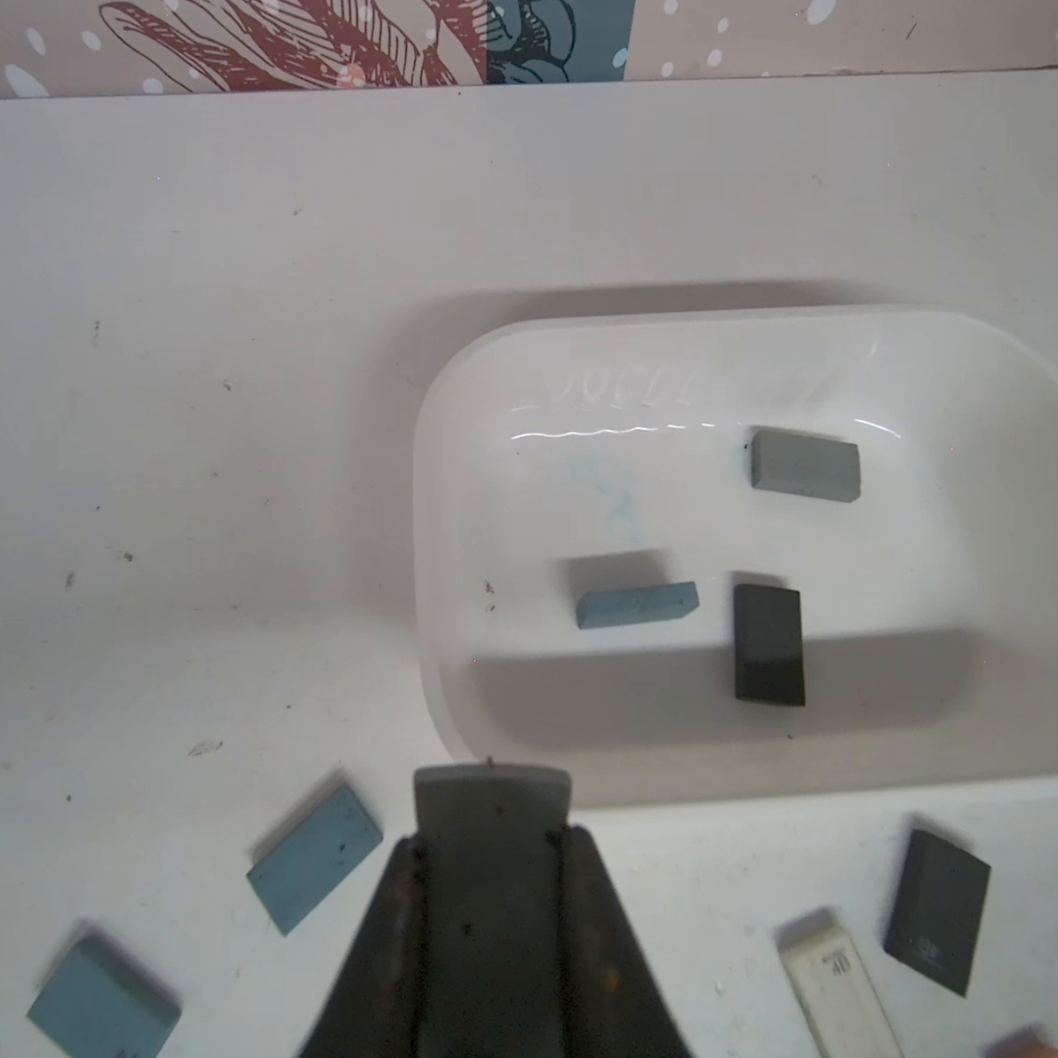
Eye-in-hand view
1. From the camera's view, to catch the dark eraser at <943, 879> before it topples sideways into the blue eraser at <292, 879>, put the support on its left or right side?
left
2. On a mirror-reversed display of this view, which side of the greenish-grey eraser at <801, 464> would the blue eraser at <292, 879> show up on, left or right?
right
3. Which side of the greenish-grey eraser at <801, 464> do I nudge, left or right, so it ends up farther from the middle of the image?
left
